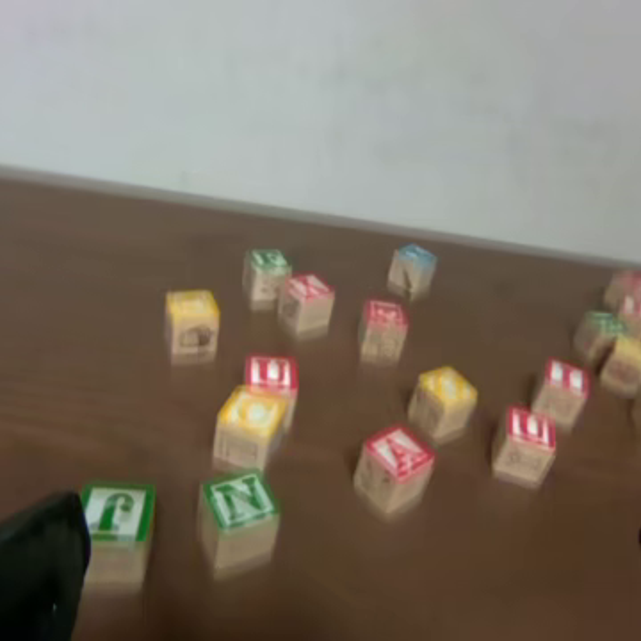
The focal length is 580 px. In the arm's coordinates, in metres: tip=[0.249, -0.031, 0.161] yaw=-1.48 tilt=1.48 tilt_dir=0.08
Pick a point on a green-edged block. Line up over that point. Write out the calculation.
Green-edged block: pixel (116, 501)
Spot straight below the gripper: below the image
Offset right in the image ≈ -0.076 m
Offset up in the image ≈ 0.107 m
Image right, in the arm's axes = (cos(yaw), sin(yaw)) = (cos(-1.48), sin(-1.48)) = (0.091, -0.996)
Image up, in the arm's axes = (-sin(yaw), cos(yaw)) = (0.996, 0.091)
Move = offset right * image right + offset up * image up = -0.076 * (0.091, -0.996) + 0.107 * (0.996, 0.091) = (0.100, 0.085) m
New position = tip + move = (0.249, -0.031) + (0.100, 0.085) = (0.349, 0.054) m
Distance to move = sqrt(0.100^2 + 0.085^2) = 0.131 m
Already lined up (within 0.02 m)? 0.131 >= 0.02, so no
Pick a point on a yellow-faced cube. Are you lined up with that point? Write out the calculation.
Yellow-faced cube: pixel (191, 305)
Spot straight below the gripper: below the image
Offset right in the image ≈ -0.084 m
Offset up in the image ≈ 0.266 m
Image right, in the arm's axes = (cos(yaw), sin(yaw)) = (cos(-1.48), sin(-1.48)) = (0.091, -0.996)
Image up, in the arm's axes = (-sin(yaw), cos(yaw)) = (0.996, 0.091)
Move = offset right * image right + offset up * image up = -0.084 * (0.091, -0.996) + 0.266 * (0.996, 0.091) = (0.257, 0.108) m
New position = tip + move = (0.249, -0.031) + (0.257, 0.108) = (0.506, 0.077) m
Distance to move = sqrt(0.257^2 + 0.108^2) = 0.279 m
Lined up (within 0.02 m)? 0.279 >= 0.02, so no
